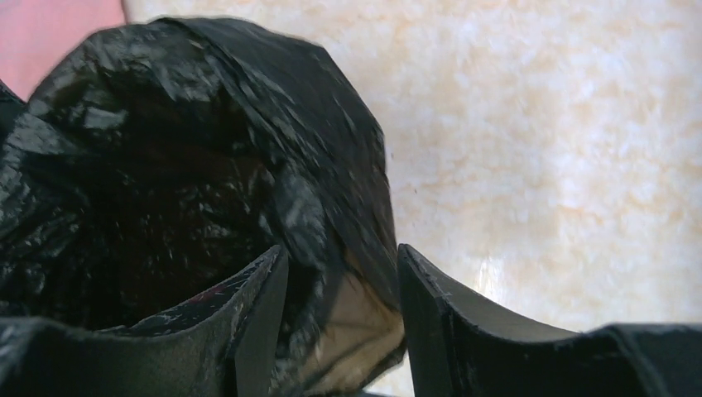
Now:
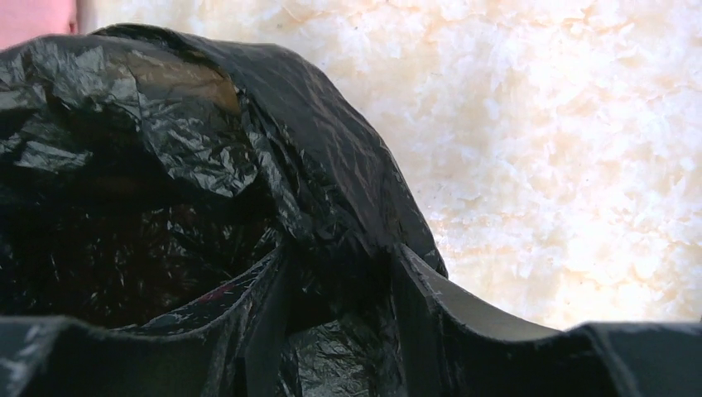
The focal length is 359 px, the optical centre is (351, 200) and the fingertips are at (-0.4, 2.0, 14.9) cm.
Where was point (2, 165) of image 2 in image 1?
[75, 128]
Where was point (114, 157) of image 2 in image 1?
[143, 115]
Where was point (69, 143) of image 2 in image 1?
[114, 104]
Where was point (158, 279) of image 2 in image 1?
[199, 257]
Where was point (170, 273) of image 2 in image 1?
[208, 252]
